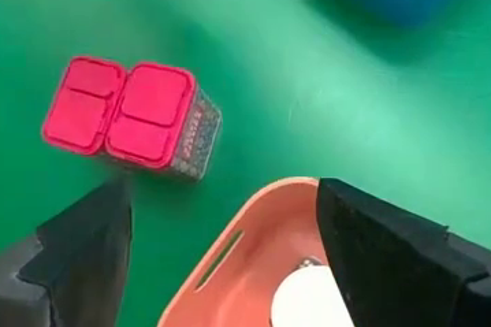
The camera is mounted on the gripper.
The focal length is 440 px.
[request] From the tips of the fingers, how far forward along the approach axis is the white-capped jar seen at (316, 315)?
[reply] 57mm more.
[request] Does the end effector need a leftward or rightward shift to align with the white-capped jar seen at (316, 315)?
[reply] That's right.
[request] wrist cam says up or down from the tool axis for the white-capped jar seen at (316, 315)?
[reply] Move down in the image.
